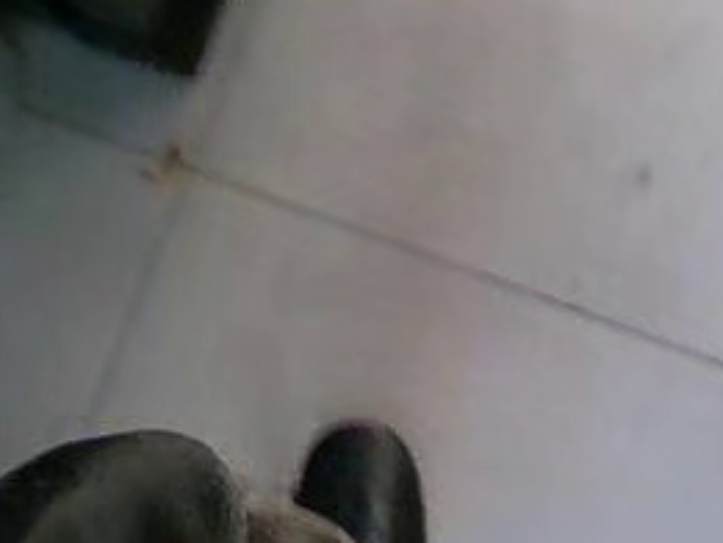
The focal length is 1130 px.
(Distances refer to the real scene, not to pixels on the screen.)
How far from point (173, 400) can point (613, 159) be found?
28.2 centimetres

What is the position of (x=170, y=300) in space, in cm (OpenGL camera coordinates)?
(-10.7, -1.8, -65.3)

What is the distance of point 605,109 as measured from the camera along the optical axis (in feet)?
2.044

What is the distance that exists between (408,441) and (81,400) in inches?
7.42

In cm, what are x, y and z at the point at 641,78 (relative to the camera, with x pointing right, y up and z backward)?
(15.6, 10.6, -62.1)

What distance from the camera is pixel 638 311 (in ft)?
1.995

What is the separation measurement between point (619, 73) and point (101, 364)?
0.335 meters

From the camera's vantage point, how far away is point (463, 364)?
2.050 feet

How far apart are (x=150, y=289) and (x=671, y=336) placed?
29.5cm

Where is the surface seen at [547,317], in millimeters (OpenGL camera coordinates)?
(104, -26, -617)

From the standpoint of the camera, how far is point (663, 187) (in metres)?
0.613

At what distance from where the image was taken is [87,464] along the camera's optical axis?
0.283 feet

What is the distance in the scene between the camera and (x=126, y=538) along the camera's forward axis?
84 mm

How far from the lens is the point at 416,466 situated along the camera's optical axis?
621 mm

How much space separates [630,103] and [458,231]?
0.389 feet

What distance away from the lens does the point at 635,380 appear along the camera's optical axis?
60.6 centimetres

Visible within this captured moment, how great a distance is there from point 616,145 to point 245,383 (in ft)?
0.811

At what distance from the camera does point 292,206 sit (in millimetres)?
648
